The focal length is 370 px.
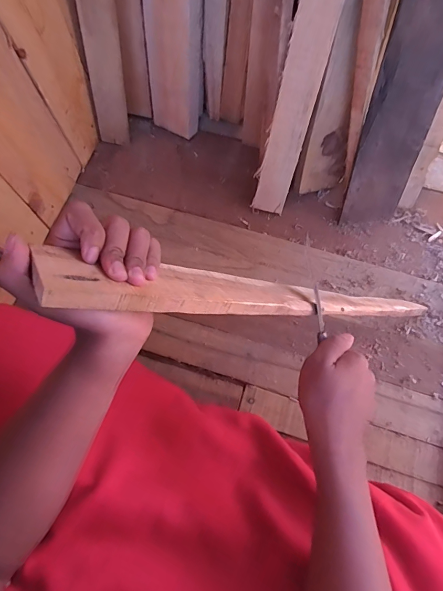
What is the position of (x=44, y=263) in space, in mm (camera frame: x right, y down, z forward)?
(-119, -21, 251)

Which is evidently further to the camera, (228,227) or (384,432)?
(228,227)

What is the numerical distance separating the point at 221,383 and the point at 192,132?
51.4 centimetres

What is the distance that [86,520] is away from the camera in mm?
371

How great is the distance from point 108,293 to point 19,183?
441 mm

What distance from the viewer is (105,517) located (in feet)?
1.234

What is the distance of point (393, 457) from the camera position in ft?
1.808

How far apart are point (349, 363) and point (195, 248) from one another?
378 millimetres

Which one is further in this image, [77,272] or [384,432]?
[384,432]

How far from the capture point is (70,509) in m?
0.370

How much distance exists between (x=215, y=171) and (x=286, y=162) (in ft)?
0.541

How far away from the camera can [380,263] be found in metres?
0.677

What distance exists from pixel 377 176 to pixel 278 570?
557 millimetres

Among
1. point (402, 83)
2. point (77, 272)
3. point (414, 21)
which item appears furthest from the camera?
point (402, 83)

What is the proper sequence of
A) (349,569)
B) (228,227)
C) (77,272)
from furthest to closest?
(228,227)
(349,569)
(77,272)

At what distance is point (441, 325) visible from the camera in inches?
24.89

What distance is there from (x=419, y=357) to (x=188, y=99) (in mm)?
612

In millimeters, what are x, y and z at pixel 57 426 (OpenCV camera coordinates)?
(-137, 110, 312)

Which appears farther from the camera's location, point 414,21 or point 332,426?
point 414,21

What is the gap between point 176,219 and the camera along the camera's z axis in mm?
696

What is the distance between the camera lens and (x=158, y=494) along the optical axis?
16.13 inches

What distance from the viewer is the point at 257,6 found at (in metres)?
0.579

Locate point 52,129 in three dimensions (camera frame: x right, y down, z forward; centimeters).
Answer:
(-28.6, -28.0, 63.0)
